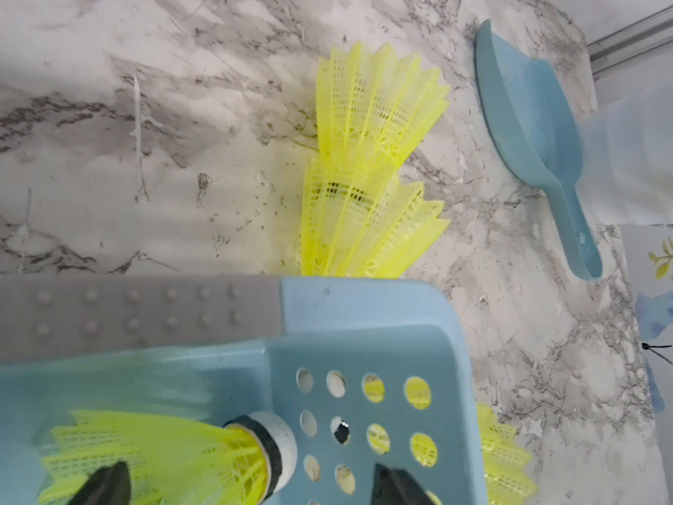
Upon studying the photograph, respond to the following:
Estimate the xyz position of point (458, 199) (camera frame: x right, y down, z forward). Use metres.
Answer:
(0.080, -0.035, 0.317)

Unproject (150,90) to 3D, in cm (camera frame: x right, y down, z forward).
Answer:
(-7.3, -6.0, 15.3)

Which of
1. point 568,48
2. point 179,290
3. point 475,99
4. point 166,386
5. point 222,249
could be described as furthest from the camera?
point 568,48

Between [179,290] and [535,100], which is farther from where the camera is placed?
[535,100]

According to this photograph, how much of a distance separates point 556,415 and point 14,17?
0.419 meters

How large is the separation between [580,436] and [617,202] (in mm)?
187

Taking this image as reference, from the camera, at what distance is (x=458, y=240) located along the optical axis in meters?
0.309

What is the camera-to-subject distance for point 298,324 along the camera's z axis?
3.30 inches

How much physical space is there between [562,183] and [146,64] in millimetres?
355

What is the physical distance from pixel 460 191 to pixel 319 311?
0.251 meters

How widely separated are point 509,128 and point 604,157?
0.117 m

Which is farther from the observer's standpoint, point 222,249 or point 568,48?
point 568,48

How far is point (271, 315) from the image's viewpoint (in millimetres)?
79

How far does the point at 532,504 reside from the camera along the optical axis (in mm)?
327

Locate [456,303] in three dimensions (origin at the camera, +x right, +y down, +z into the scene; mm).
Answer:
(72, 31, 294)

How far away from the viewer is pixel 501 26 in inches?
16.53

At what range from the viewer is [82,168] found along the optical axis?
13.1 cm

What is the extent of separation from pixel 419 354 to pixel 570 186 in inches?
12.86

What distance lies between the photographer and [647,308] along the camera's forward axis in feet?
1.980

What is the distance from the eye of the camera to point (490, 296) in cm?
32.8

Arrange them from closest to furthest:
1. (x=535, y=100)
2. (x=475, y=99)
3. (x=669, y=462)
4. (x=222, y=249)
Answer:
(x=222, y=249), (x=475, y=99), (x=535, y=100), (x=669, y=462)

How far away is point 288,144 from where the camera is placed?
20.4cm

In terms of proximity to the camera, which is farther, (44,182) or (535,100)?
(535,100)
